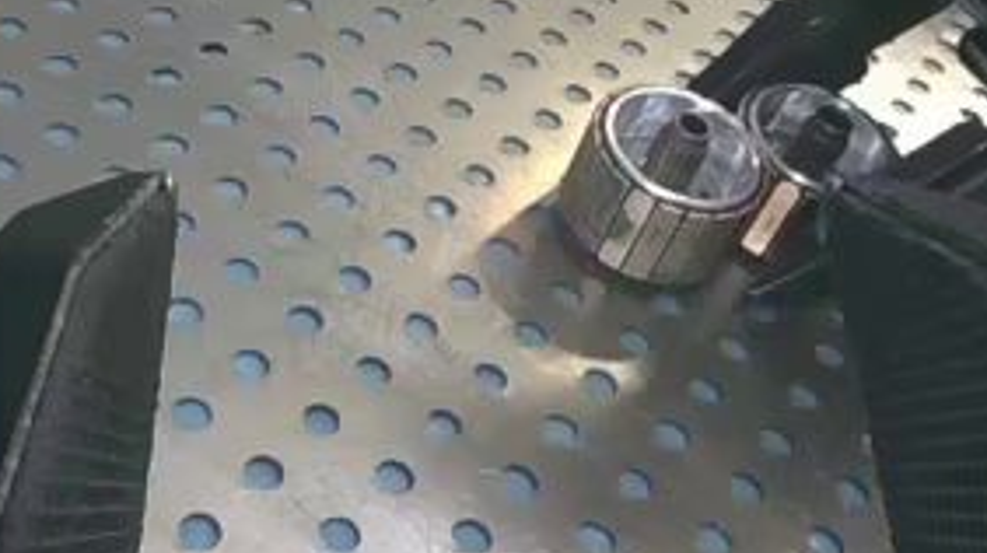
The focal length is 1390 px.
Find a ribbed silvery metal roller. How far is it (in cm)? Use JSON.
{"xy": [663, 183], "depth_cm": 26.9}
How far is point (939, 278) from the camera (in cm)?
8.4
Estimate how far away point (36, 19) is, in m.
0.272
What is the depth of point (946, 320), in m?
0.084
